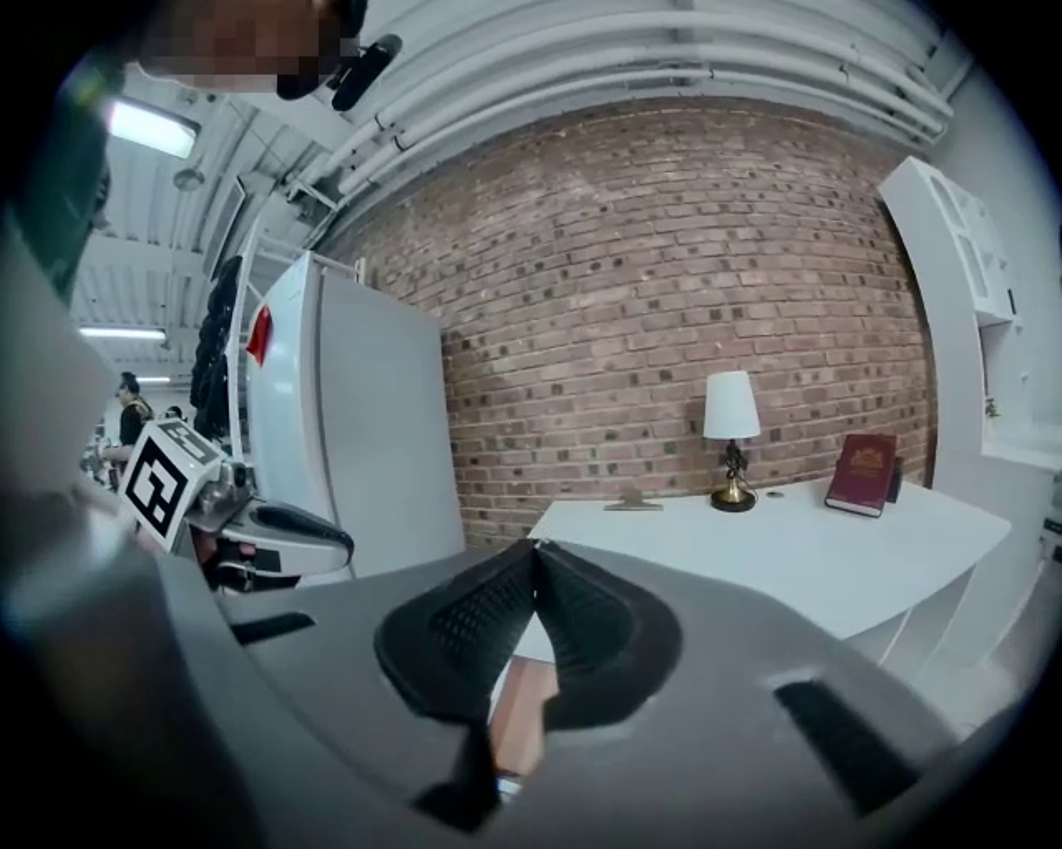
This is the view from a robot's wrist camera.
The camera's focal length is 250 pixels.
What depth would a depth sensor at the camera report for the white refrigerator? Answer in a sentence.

Measured from the camera, the white refrigerator is 0.536 metres away.

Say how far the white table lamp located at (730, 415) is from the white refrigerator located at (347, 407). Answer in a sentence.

The estimated distance from the white refrigerator located at (347, 407) to the white table lamp located at (730, 415) is 0.963 metres.

